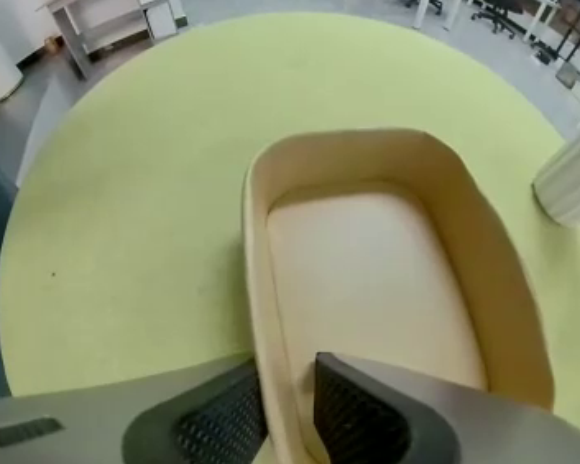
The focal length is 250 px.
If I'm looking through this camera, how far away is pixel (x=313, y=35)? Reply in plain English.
Relative to the camera, pixel (x=313, y=35) sits at a depth of 27.3 cm.
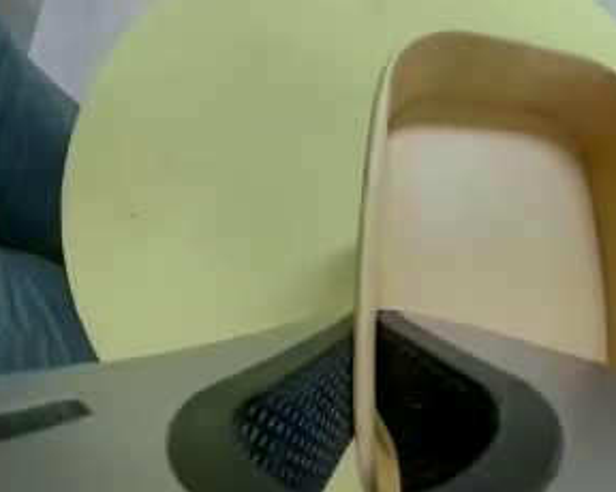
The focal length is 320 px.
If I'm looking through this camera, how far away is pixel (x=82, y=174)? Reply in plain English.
Relative to the camera, pixel (x=82, y=174) sits at a depth of 26.1 cm.
